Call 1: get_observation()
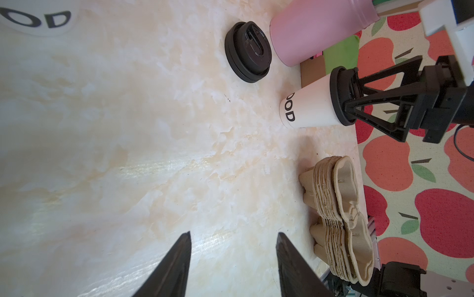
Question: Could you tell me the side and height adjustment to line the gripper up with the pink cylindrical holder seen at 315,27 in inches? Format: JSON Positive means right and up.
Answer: {"right_in": 5.6, "up_in": 5.0}

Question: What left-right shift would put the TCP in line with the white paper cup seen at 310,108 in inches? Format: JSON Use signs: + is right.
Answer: {"right_in": 5.2}

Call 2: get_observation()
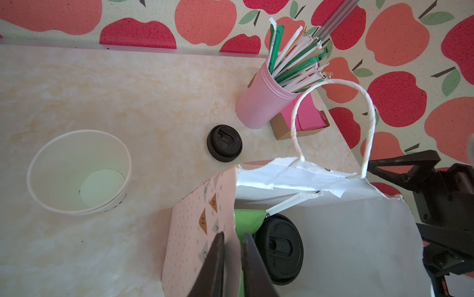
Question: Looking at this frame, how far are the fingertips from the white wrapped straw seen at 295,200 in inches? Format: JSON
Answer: {"estimate_in": 5.7}

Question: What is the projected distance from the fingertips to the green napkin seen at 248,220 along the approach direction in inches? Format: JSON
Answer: {"estimate_in": 3.7}

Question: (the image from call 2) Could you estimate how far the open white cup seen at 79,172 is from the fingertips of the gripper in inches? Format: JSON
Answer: {"estimate_in": 10.5}

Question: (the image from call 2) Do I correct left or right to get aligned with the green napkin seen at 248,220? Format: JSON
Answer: {"estimate": "right"}

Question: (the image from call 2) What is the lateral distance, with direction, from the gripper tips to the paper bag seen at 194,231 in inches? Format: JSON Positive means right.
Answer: {"right_in": -1.4}

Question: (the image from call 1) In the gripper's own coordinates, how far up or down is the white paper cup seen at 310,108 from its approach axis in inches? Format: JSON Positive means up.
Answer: {"up_in": 0.5}

